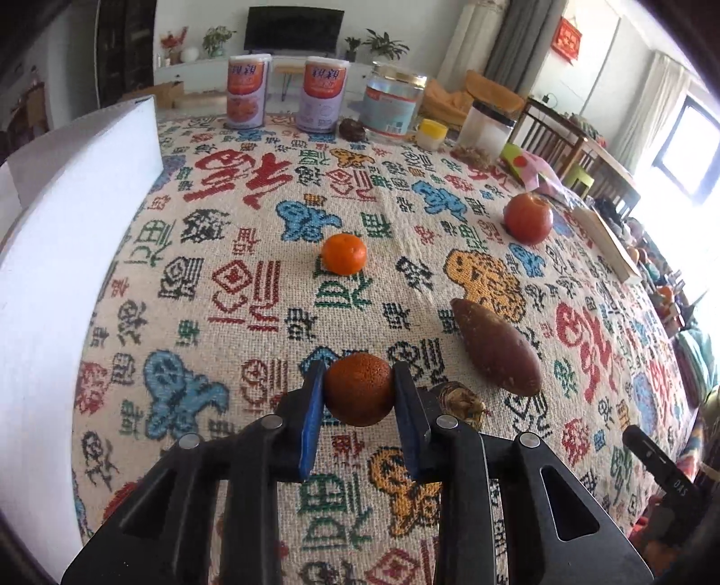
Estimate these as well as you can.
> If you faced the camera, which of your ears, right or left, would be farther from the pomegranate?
Right
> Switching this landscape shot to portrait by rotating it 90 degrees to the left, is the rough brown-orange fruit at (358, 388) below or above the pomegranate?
Below
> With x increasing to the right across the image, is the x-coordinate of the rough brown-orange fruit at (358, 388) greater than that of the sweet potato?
No
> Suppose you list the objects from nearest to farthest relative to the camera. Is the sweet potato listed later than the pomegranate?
No
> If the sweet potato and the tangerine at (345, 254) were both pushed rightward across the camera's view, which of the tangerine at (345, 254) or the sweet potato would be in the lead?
The sweet potato
